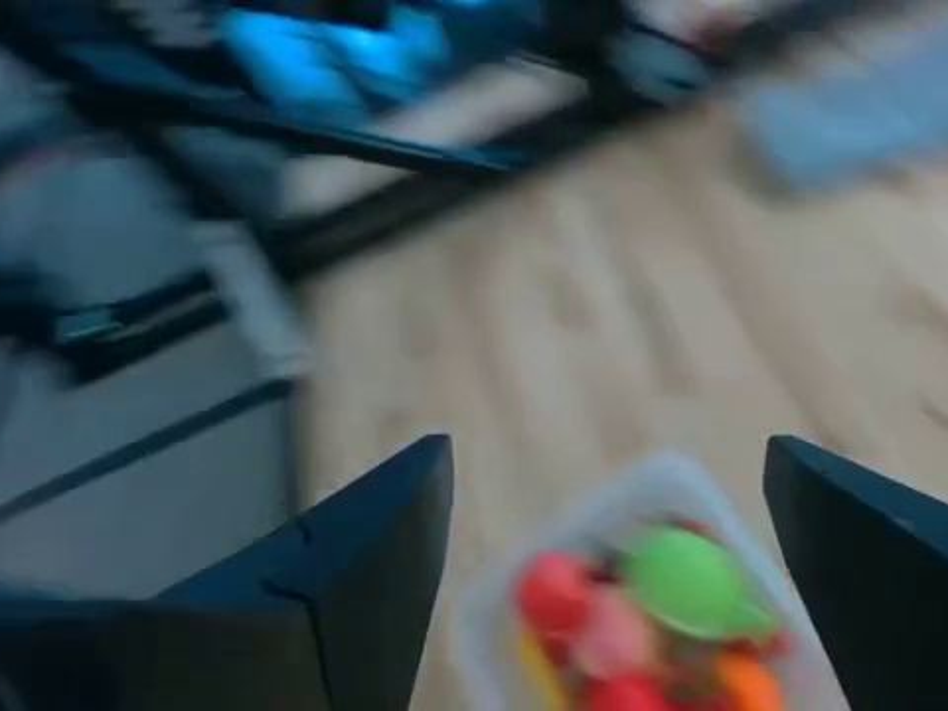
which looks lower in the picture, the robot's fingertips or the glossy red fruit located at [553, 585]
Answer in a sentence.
In the picture, the glossy red fruit located at [553, 585] appears lower than the robot's fingertips.

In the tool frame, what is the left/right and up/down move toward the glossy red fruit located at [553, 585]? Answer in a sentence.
To center the glossy red fruit located at [553, 585] on the tool axis, the gripper moves 1.8 cm left and 19.3 cm down.

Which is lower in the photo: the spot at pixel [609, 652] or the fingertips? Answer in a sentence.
In the photo, the spot at pixel [609, 652] appears lower than the fingertips.

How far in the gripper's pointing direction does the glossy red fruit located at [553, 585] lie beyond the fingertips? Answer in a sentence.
Counting only the direction the gripper points, the glossy red fruit located at [553, 585] is ahead of the jaw tips by 19.6 cm.

